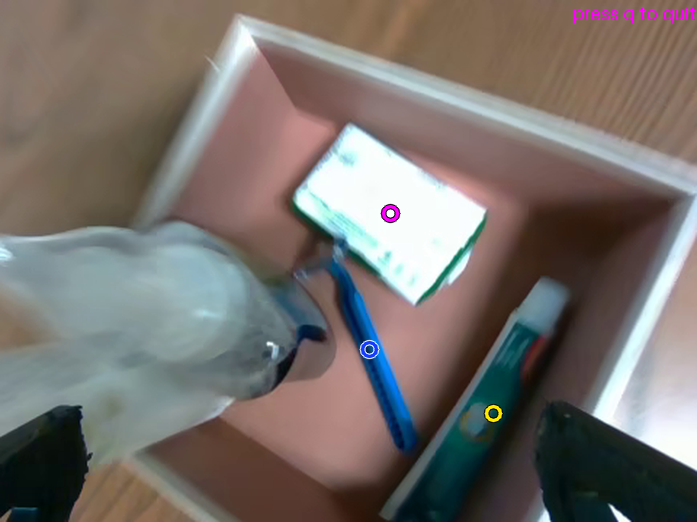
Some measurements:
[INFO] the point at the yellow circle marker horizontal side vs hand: right
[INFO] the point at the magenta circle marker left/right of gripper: right
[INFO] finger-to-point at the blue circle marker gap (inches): 6.5
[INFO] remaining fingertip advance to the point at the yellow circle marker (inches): 3.9
